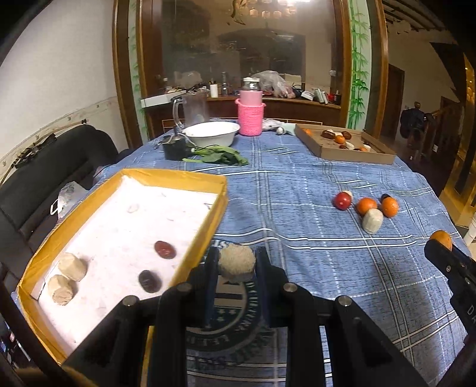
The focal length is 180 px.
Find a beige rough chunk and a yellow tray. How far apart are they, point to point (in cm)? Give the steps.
Beige rough chunk: pixel (237, 260), depth ≈ 10.7 cm
Yellow tray: pixel (166, 176), depth ≈ 30.3 cm
Gap in the image plane ≈ 14.9 cm
Depth gap = 30.3 - 10.7 = 19.6 cm
Straight-line distance = √(gap in the image plane² + depth gap²) = √(14.9² + 19.6²) = 24.6 cm
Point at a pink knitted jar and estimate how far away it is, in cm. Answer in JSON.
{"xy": [250, 115], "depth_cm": 49.6}
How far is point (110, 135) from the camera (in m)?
1.171
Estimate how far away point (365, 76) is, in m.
0.699
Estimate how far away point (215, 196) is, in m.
0.294
